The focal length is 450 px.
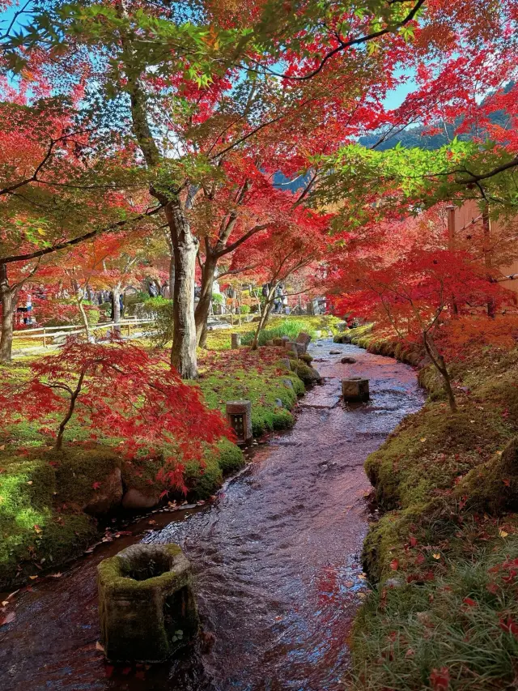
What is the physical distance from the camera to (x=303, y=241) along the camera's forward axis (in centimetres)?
1449

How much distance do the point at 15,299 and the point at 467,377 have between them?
43.1 feet

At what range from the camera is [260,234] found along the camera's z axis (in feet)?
53.5

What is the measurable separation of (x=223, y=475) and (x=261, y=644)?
12.0 feet

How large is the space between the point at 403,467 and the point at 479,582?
2.80m

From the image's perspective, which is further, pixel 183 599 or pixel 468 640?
pixel 183 599

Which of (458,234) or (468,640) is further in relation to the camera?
(458,234)

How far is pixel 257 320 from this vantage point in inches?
1144

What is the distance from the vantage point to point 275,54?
278 cm

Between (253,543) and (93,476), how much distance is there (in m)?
2.30

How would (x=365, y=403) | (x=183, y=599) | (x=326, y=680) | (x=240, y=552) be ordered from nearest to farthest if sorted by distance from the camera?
(x=326, y=680), (x=183, y=599), (x=240, y=552), (x=365, y=403)

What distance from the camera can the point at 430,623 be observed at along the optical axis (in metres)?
2.75

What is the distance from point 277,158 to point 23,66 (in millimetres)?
8368

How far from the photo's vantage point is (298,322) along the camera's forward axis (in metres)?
28.2

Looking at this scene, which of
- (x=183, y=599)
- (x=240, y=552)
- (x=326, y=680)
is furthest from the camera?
(x=240, y=552)

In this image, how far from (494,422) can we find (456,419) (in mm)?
491

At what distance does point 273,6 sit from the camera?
2580mm

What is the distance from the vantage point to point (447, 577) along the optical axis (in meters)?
3.28

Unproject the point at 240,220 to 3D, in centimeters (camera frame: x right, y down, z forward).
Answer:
(-63, -430, 1550)

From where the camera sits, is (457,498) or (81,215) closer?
(457,498)

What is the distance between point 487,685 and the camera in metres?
2.17

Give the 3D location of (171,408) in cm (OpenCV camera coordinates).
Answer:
(-113, 82, 583)

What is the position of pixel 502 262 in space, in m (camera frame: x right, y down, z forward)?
(4.69, -1.59, 8.66)
